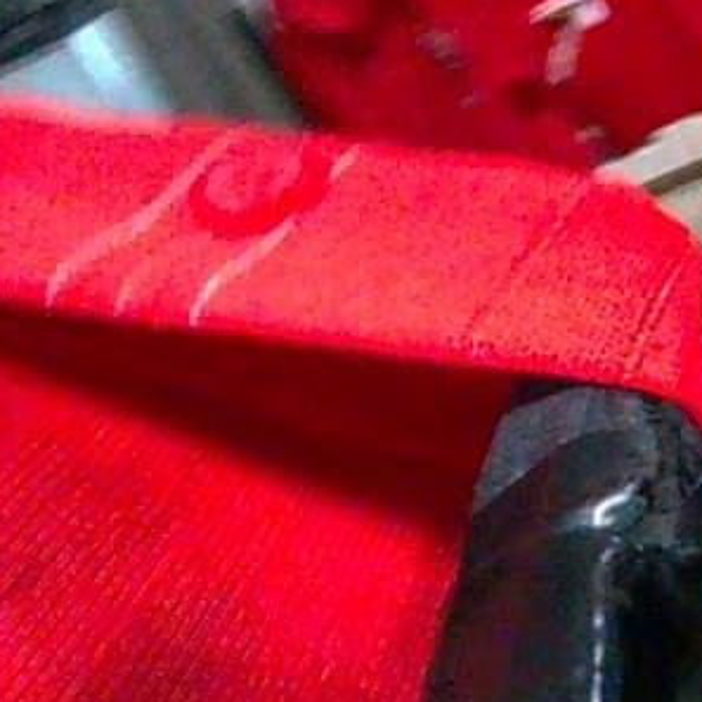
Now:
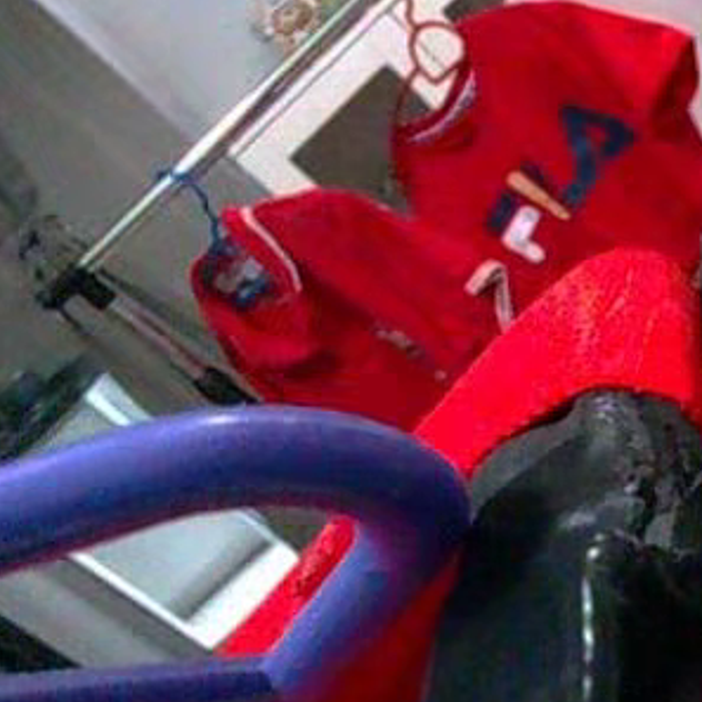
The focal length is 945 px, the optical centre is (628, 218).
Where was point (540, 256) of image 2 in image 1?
[605, 15]
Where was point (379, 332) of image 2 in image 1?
[425, 34]
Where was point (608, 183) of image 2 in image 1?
out of view
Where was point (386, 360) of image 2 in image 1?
[421, 66]
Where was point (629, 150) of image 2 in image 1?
out of view
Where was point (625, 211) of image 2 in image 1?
out of view
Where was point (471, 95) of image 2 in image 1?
out of view
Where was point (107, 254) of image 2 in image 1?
out of view
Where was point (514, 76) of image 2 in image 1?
out of view
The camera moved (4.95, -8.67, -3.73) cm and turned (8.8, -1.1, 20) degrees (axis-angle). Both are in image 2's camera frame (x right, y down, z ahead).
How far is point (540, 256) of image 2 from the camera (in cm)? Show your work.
Same point in image 1: (605, 15)
Lens distortion: small
Corrected for the turn = (605, 15) rotated by (-8.8, 1.1, -20) degrees = (581, 177)
Disparity in y = 177 - 256 = -79 px
Pixels from centre = 177 - 218 = -41 px
Depth = (focal length · move down - pixels from centre · move ahead) / disparity = (945 · (-8.67) - (-41) · (-3.73)) / (-79) = (-8193.15 - 152.93) / (-79) = -8346.08 / (-79) = 105.6 cm
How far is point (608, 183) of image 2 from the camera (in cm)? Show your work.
Same point in image 1: out of view, so can't triangulate
Estimated depth ≈ 99.4 cm
